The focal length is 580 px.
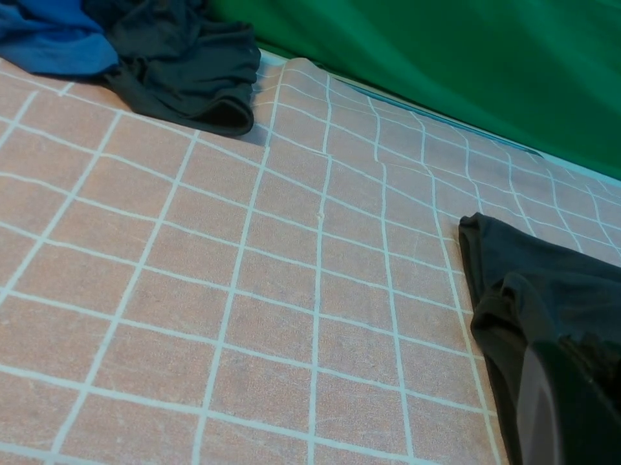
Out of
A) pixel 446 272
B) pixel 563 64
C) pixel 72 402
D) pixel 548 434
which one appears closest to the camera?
pixel 548 434

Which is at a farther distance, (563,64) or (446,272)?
(563,64)

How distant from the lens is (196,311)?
0.29 m

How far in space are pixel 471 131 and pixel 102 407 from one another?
49.1 cm

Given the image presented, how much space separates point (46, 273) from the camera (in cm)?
28.0

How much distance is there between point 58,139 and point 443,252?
259 mm

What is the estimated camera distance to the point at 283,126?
18.28 inches

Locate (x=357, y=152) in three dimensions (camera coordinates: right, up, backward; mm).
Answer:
(39, 67, -481)

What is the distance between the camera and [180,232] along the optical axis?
333 millimetres

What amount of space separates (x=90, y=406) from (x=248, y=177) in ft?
0.65

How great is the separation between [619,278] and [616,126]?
0.27m

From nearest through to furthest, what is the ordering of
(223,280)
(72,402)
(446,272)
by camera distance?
(72,402) → (223,280) → (446,272)

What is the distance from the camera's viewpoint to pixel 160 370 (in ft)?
0.84

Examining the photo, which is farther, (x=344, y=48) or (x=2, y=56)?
(x=344, y=48)

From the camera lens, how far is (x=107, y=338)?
0.860ft

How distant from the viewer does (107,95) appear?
421 mm

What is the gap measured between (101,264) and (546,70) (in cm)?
49.9

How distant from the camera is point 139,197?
0.34 metres

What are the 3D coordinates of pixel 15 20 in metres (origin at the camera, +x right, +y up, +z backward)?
(-0.194, 0.140, -0.402)

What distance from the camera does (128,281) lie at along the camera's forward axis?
29.2 centimetres

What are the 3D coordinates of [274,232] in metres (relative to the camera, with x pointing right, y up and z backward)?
(-0.022, 0.000, -0.362)

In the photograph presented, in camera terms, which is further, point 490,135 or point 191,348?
point 490,135

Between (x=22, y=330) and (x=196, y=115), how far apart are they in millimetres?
217
